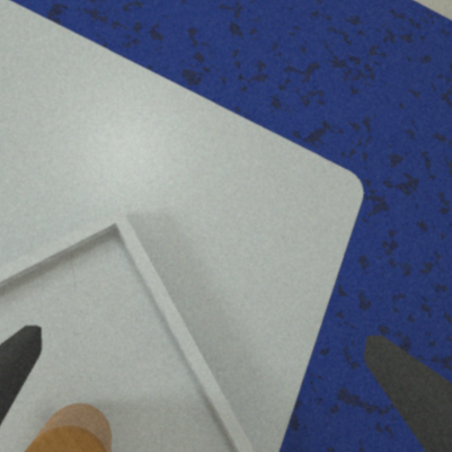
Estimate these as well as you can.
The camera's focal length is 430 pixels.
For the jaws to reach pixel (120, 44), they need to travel 4.5cm to the left, 11.8cm up and 13.9cm forward.
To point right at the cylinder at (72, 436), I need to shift 4.5cm to the left and 3.4cm down.
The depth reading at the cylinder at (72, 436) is 14.7cm.
